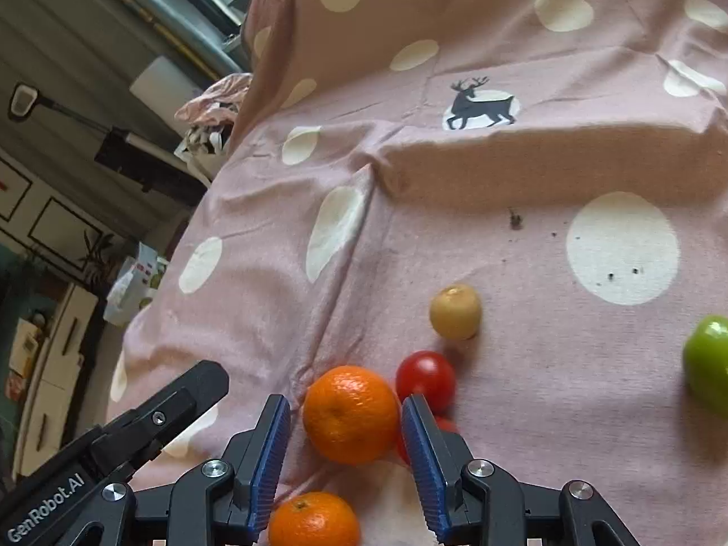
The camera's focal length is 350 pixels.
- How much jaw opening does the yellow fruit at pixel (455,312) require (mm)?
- 25 mm
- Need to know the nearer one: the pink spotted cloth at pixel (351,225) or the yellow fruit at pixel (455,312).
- the yellow fruit
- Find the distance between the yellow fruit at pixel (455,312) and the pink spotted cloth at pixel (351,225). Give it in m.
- 0.089 m
